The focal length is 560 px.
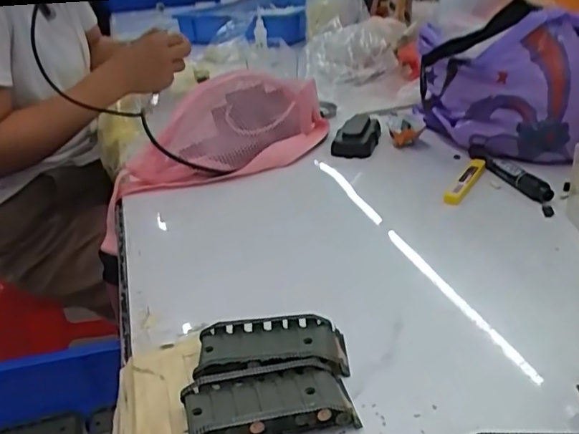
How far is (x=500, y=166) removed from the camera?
24.13 inches

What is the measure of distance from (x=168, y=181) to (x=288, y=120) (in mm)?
190

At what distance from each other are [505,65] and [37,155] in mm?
676

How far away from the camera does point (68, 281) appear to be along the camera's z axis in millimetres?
950

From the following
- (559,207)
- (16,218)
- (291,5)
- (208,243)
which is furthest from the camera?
(291,5)

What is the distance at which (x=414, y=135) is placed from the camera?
71.6 cm

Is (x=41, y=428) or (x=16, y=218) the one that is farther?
(x=16, y=218)

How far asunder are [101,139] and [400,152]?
511mm

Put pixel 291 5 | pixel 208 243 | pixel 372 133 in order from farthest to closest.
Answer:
pixel 291 5, pixel 372 133, pixel 208 243

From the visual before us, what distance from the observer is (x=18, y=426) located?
24.40 inches

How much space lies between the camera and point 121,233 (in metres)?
0.57

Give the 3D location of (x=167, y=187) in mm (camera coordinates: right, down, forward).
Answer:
(-139, -34, 642)

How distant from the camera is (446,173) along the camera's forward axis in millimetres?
663

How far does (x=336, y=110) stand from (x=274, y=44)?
0.33 metres

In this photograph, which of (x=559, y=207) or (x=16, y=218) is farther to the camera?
(x=16, y=218)

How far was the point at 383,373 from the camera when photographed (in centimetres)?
36.2

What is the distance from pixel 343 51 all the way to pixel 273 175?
43.5 centimetres

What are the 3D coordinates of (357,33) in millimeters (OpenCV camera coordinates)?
(124, -332, 1018)

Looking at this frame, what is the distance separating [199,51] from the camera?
131.7 cm

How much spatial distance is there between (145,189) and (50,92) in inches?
10.98

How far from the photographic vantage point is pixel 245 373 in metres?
0.34

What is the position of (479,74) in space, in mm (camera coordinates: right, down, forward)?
(215, -162, 637)

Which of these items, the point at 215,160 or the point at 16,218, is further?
the point at 16,218
